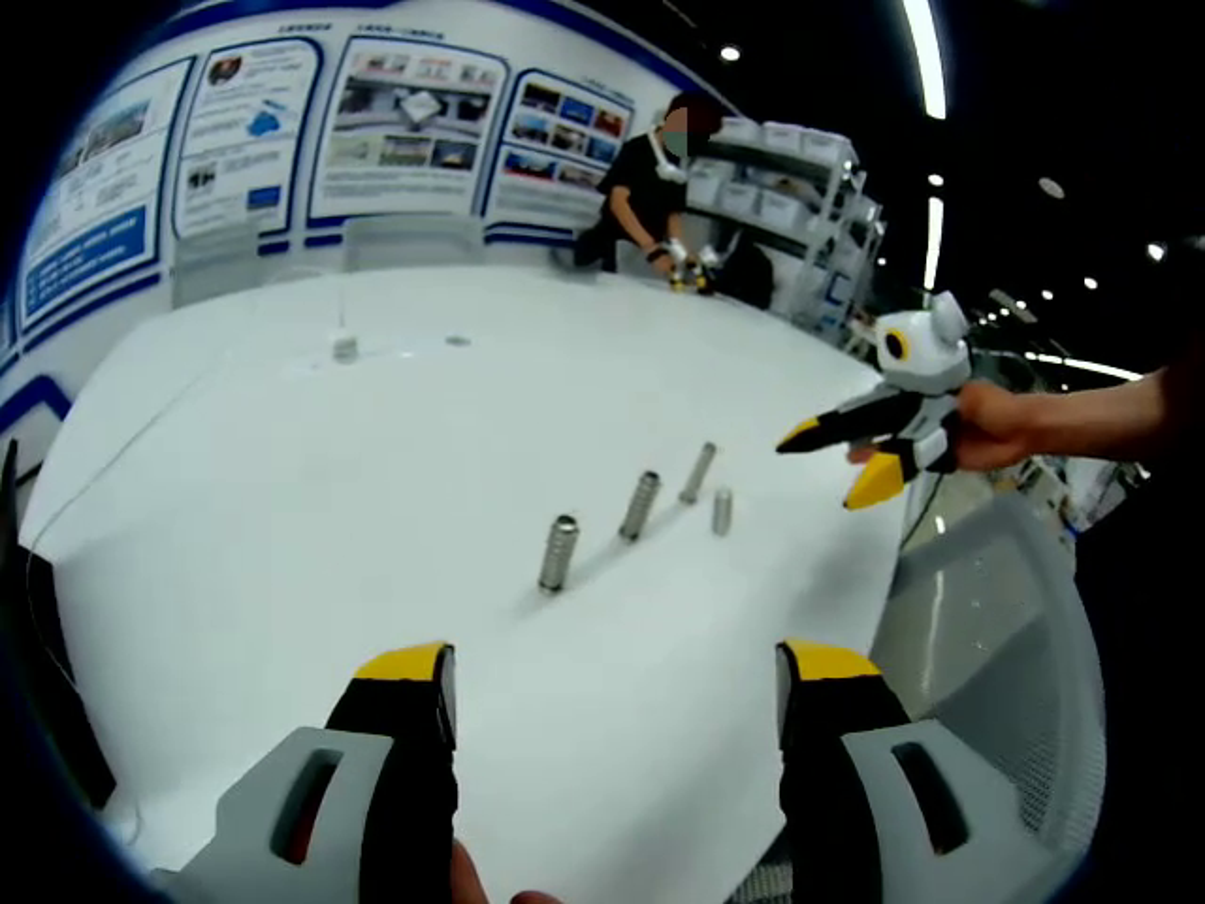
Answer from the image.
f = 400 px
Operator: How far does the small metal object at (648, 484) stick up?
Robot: 2 inches
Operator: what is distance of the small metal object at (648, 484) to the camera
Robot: 10 inches
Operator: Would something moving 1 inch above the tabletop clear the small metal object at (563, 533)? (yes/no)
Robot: No
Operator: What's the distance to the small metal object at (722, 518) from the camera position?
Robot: 13 inches
